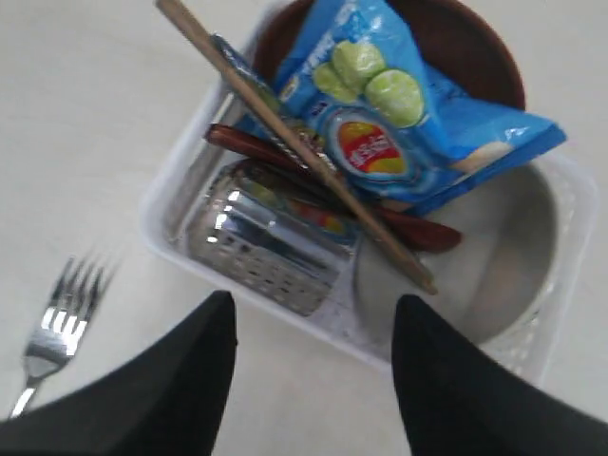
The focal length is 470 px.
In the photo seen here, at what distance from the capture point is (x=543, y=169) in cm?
24.2

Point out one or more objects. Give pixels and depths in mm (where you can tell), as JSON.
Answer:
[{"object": "reddish-brown spoon", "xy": [419, 232], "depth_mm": 280}, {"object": "off-white bowl", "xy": [503, 256]}, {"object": "steel cup", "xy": [271, 237], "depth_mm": 244}, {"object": "brown plate", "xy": [456, 47], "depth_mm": 217}, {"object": "blue chips bag", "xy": [389, 114], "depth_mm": 201}]

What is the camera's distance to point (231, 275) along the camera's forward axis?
0.250 m

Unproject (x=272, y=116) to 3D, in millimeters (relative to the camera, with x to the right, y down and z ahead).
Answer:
(-14, -44, 219)

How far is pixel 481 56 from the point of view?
0.704 ft

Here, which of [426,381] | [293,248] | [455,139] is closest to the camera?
[426,381]

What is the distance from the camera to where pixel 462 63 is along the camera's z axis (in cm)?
22.0

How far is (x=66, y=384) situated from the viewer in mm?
264

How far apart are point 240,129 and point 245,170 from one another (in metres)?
0.023

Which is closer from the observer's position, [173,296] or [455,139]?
[455,139]

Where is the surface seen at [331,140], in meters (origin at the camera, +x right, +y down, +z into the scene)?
(0.014, -0.036, 0.242)

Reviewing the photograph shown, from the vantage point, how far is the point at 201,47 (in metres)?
0.193

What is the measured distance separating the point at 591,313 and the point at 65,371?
1.210 ft

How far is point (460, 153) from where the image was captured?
0.199 m

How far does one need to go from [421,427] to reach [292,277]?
0.507 ft

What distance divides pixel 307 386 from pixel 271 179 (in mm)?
138

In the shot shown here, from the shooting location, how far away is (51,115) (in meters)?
0.286

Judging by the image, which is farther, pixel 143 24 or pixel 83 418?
pixel 143 24
